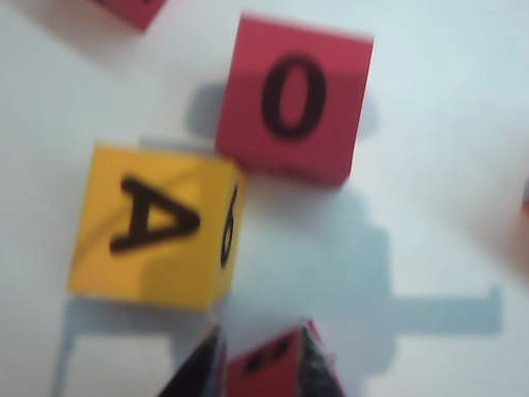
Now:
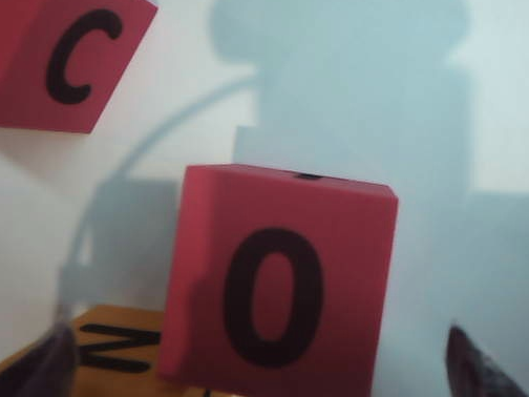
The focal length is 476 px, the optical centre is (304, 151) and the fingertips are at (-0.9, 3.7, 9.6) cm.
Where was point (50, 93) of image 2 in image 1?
out of view
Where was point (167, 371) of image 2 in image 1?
[222, 144]
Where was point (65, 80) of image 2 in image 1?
out of view
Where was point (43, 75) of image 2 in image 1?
out of view
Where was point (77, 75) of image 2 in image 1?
out of view
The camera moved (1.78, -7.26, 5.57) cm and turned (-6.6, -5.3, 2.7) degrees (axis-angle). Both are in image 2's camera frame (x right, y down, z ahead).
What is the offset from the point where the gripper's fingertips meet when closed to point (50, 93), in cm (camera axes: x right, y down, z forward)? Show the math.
Match in image 1: out of view, so can't triangulate
Estimated depth ≈ 13.8 cm
Right of the camera = (x - centre x) * depth / focal length = (50 - 304) * 13.8 / 476 = -7.4 cm
Down from the camera = (y - centre y) * depth / focal length = (93 - 151) * 13.8 / 476 = -1.7 cm
From the fingertips = (right, down, depth) - fingertips = (-7.4, -1.7, 13.8) - (-0.9, 3.7, 9.6) = (-6.5, -5.4, 4.2) cm
Between the fingers? no
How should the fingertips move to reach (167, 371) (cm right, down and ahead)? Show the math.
Match in image 1: (222, 144)
Lens distortion: small
With the camera's turn undone = (222, 144) rotated by (6.6, 5.3, -2.7) degrees = (265, 92)
Disparity in y = 92 - 371 = -279 px
Pixels from centre = 92 - 151 = -59 px
Depth = (focal length * move down - pixels from centre * move ahead) / disparity = (476 * (-7.26) - (-59) * 5.57) / (-279) = (-3455.76 - (-328.63)) / (-279) = -3127.13 / (-279) = 11.2 cm
Right of the camera = (x - centre x) * depth / focal length = (167 - 304) * 11.2 / 476 = -3.2 cm
Down from the camera = (y - centre y) * depth / focal length = (371 - 151) * 11.2 / 476 = 5.2 cm
From the fingertips = (right, down, depth) - fingertips = (-3.2, 5.2, 11.2) - (-0.9, 3.7, 9.6) = (-2.3, 1.5, 1.6) cm
Between the fingers? no
